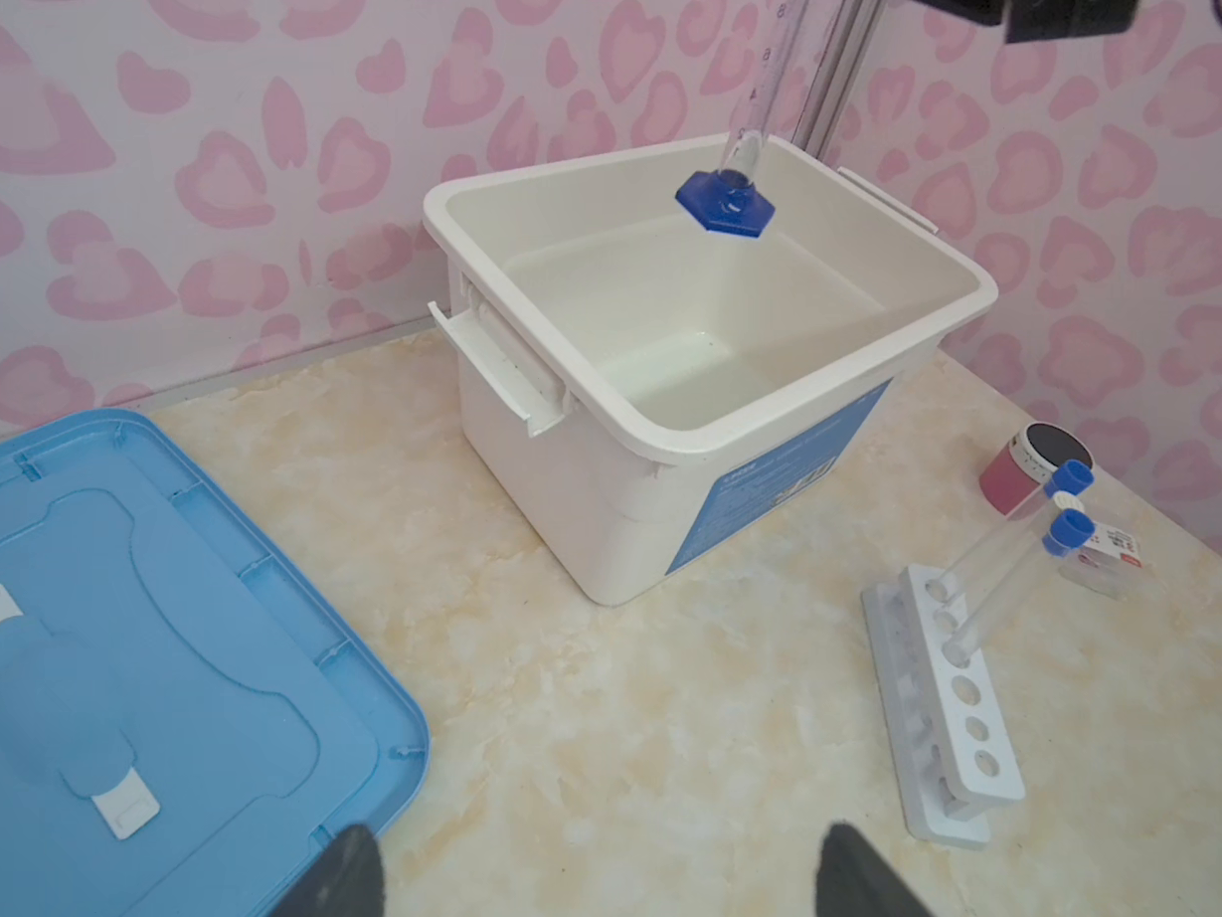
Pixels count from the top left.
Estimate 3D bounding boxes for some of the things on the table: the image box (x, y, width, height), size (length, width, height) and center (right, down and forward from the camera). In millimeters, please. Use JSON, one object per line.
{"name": "white test tube rack", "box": [862, 565, 163, 283], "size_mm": [148, 46, 50], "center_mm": [197, 137, 413]}

